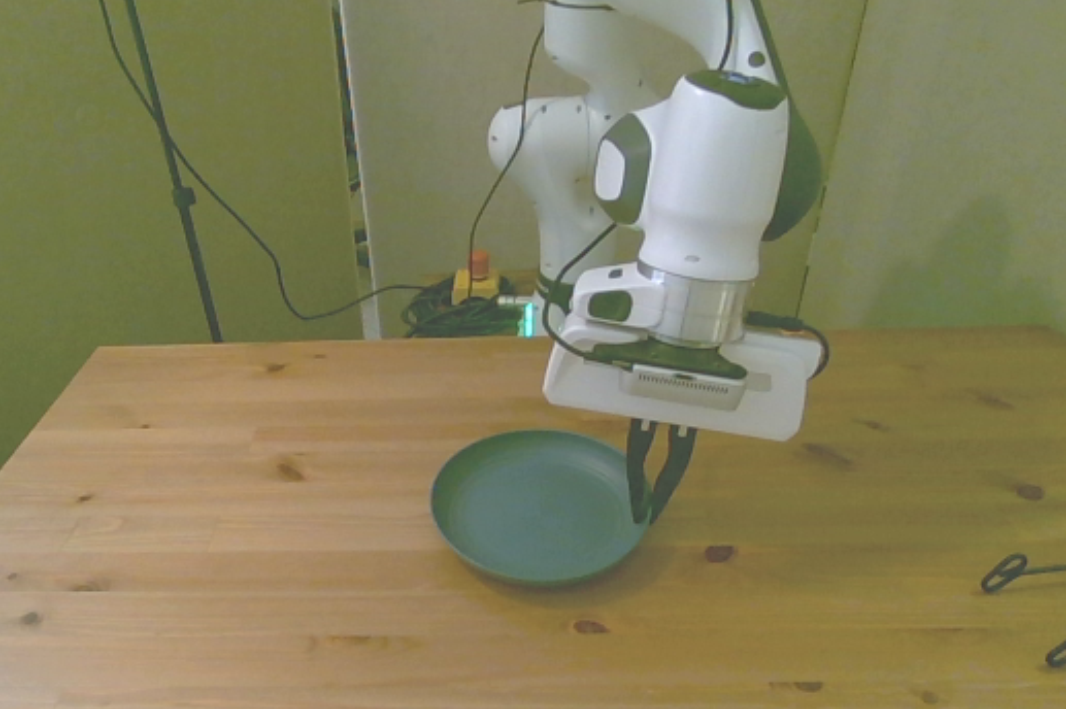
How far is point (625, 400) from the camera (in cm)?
62.5
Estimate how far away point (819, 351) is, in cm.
59.3
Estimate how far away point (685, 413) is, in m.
0.619
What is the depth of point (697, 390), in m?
0.609
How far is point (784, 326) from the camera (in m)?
0.589
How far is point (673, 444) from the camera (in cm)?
63.9
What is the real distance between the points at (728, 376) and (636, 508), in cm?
14.0
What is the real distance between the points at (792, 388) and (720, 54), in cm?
30.0
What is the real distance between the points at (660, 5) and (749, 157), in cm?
25.1
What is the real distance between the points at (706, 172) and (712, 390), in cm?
16.9
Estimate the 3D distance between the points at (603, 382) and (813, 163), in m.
0.233
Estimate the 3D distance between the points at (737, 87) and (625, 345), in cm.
19.0
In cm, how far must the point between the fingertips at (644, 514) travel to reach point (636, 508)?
1.8
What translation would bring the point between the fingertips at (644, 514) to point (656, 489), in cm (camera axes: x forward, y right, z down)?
-2.5, 0.4, -2.4
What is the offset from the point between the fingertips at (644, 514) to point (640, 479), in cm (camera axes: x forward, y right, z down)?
-2.5, -0.9, -3.3
